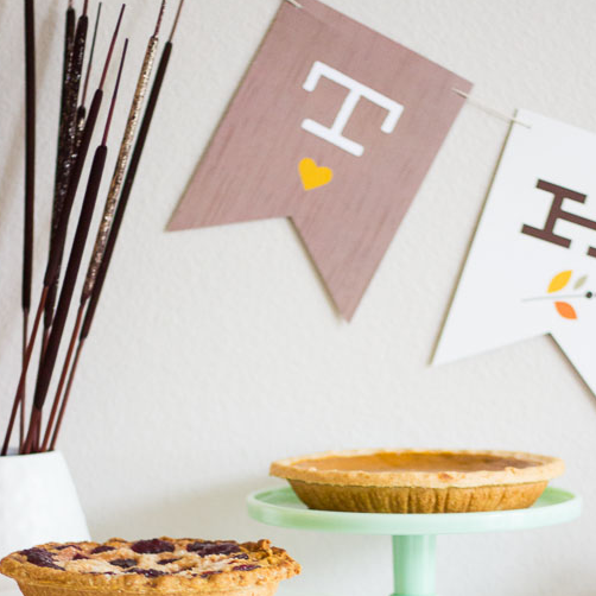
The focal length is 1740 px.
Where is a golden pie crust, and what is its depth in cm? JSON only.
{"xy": [149, 579], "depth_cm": 90.3}
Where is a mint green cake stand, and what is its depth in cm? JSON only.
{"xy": [406, 574], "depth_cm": 104.8}
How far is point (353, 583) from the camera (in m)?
1.141
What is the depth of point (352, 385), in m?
1.132
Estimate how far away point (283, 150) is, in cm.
111.2
